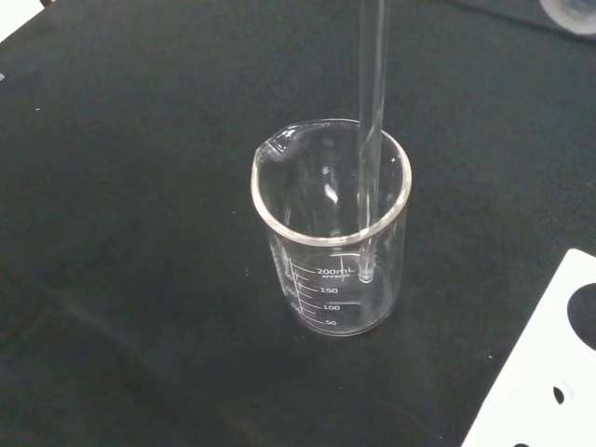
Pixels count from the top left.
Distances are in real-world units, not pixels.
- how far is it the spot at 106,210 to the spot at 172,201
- As the crow flies, the spot at 106,210 to the spot at 172,201 is 4.3 cm.
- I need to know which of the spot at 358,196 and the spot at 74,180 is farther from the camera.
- Seen from the camera, of the spot at 358,196 and the spot at 74,180 the further one is the spot at 74,180.
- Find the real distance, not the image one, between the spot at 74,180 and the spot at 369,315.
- From the spot at 74,180 to the spot at 369,315 it is 22.6 cm.
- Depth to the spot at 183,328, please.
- The spot at 183,328 lies at roughly 31.4 cm from the camera.
